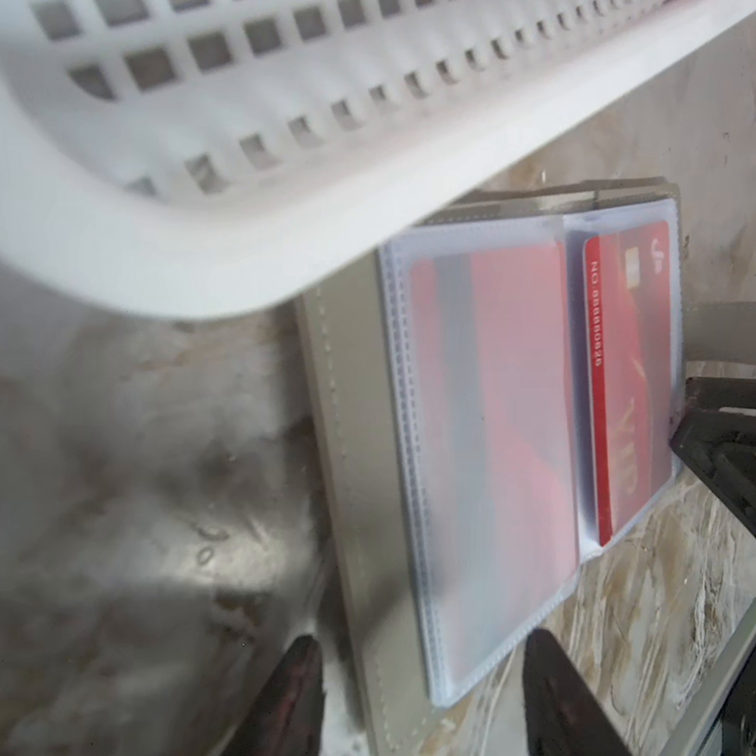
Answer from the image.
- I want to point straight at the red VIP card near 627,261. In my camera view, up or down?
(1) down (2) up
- 2
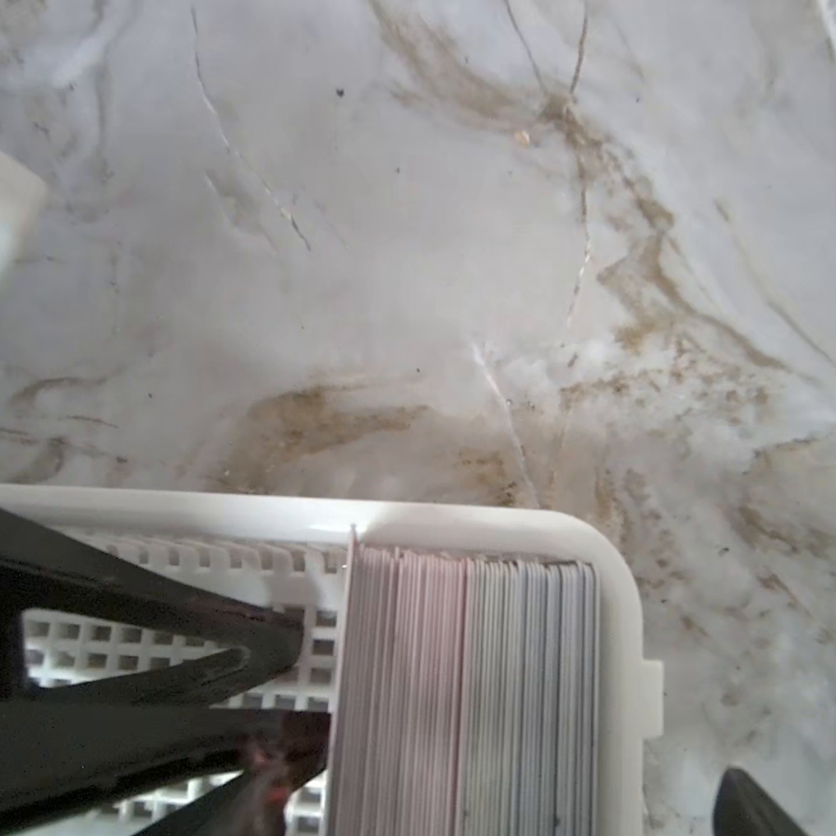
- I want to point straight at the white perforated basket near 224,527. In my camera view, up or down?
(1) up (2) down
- 1
